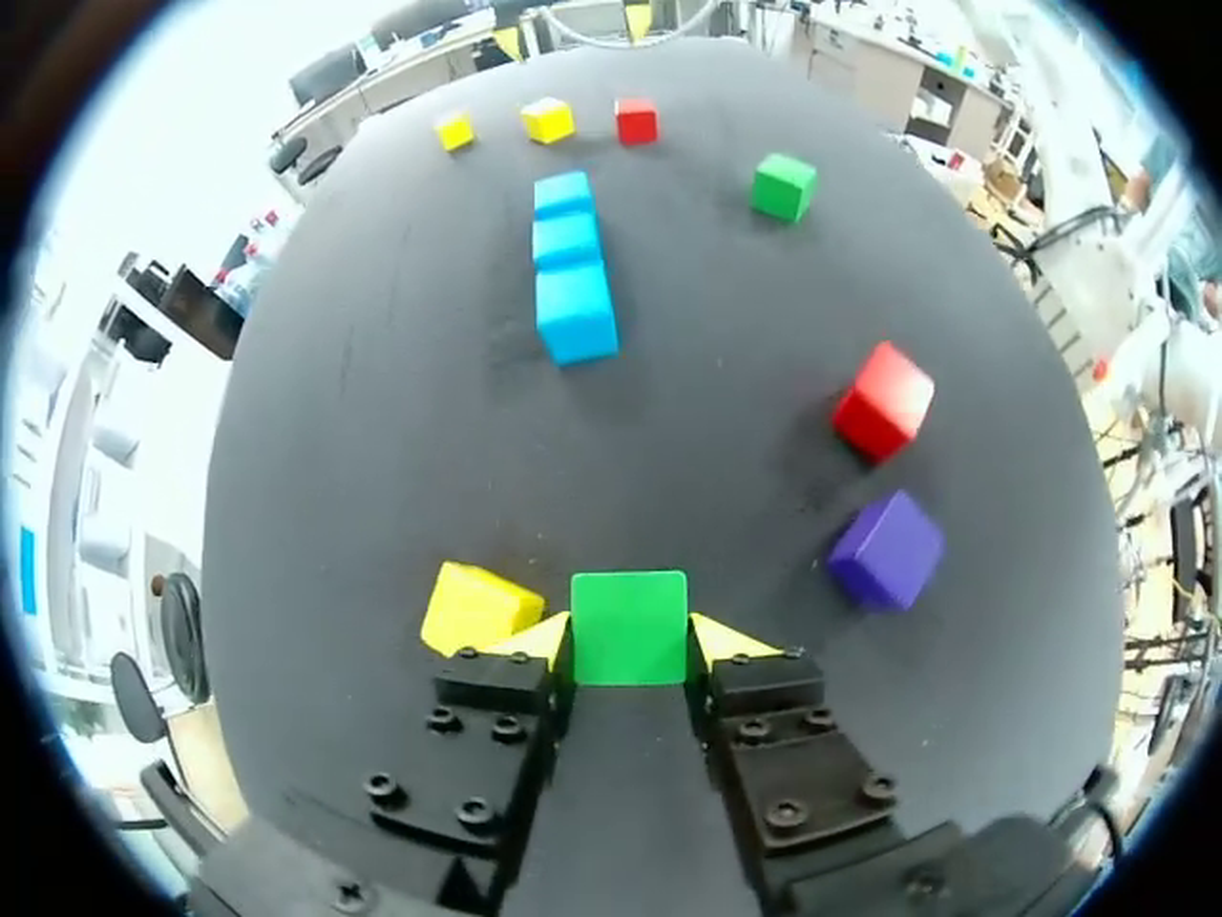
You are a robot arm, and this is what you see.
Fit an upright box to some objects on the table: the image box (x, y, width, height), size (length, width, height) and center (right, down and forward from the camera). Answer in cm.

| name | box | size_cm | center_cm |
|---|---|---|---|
| purple cube | [829, 491, 114, 118] | [3.6, 3.6, 3.1] | [9.7, 3.5, 12.1] |
| red cube | [832, 342, 104, 120] | [3.8, 3.2, 3.0] | [11.0, -2.2, 13.8] |
| blue cube | [537, 260, 82, 107] | [3.5, 3.0, 3.1] | [-1.4, -6.1, 16.8] |

